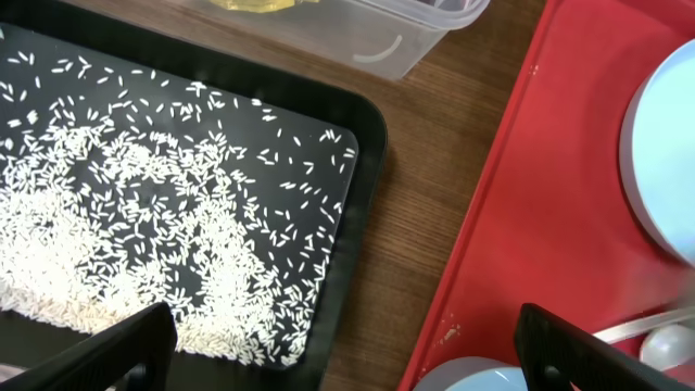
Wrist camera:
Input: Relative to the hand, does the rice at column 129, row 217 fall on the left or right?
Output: left
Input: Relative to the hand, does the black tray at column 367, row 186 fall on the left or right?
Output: right
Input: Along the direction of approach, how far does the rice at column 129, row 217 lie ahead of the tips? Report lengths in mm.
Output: 118 mm
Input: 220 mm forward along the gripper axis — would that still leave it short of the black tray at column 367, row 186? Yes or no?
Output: no
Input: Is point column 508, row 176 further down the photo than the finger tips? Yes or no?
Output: no
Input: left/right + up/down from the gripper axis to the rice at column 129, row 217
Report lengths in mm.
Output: 135 mm left, 35 mm down
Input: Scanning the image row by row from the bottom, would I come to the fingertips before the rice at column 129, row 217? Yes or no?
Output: yes
